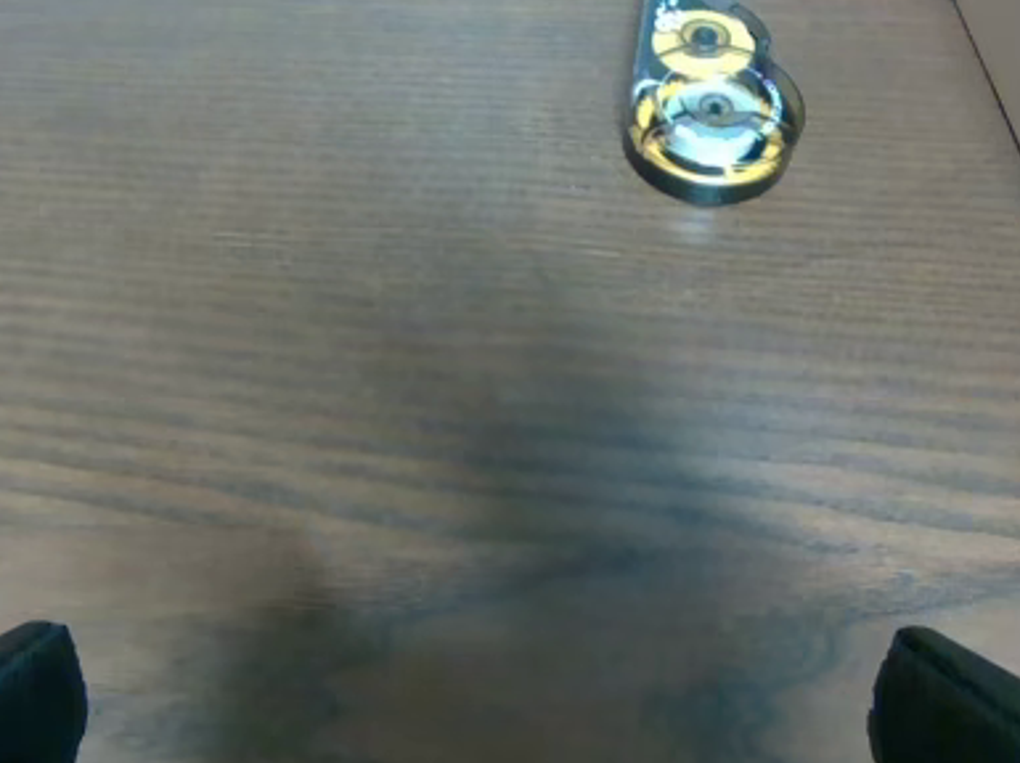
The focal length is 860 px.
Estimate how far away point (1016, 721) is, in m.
0.072
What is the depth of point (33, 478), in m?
0.196
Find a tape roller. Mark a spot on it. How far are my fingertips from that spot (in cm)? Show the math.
Where the fingertips would meet: at (463, 671), depth: about 9.5 cm
Tape roller: at (714, 123), depth: about 22.7 cm
Forward = object depth - fingertip depth = 22.7 - 9.5 = 13.2 cm
Right of the fingertips: about 6.5 cm
Down from the fingertips: about -9.8 cm
Distance = sqrt(forward^2 + right^2 + down^2) = sqrt(13.2^2 + 6.5^2 + (-9.8)^2) = 17.7 cm
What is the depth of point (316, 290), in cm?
21.9
